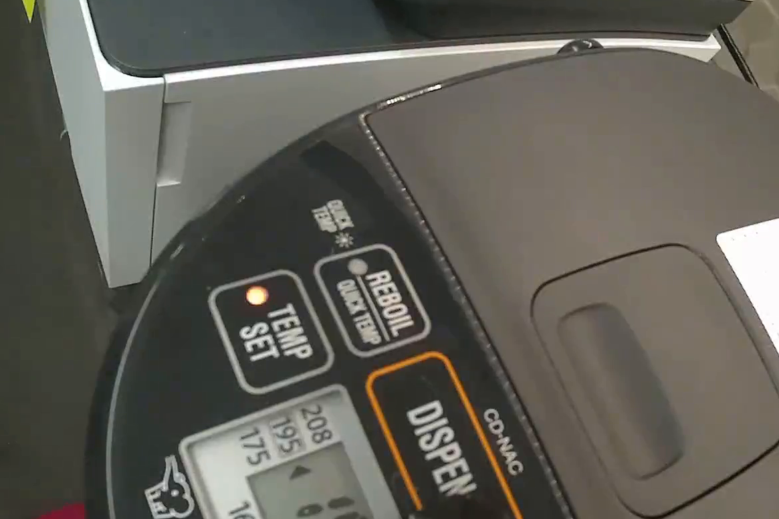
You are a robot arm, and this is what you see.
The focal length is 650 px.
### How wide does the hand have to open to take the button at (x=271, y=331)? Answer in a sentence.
The real width of the button at (x=271, y=331) is roughly 1.9 cm.

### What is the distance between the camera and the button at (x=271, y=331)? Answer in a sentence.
Seen from the camera, the button at (x=271, y=331) lies at a depth of 12.7 cm.

